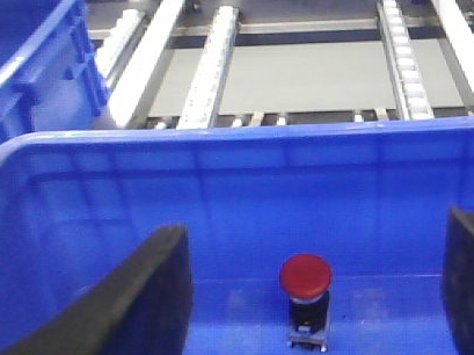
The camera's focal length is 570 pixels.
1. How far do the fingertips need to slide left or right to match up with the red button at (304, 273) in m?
left by 0.005 meters
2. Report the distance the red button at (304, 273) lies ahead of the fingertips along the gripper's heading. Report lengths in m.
0.252 meters
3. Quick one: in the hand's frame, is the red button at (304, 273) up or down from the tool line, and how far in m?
down by 0.193 meters
